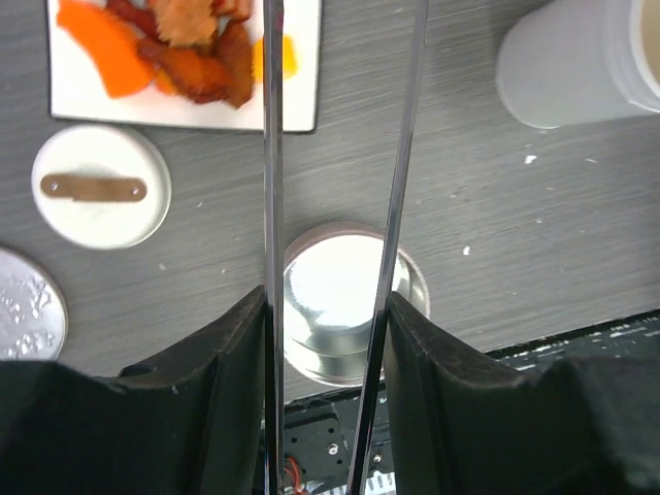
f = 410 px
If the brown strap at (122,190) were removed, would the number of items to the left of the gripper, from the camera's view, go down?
Yes.

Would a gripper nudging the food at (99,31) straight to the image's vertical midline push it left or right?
Right.

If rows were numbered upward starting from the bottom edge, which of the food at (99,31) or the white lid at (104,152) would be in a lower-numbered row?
The white lid.

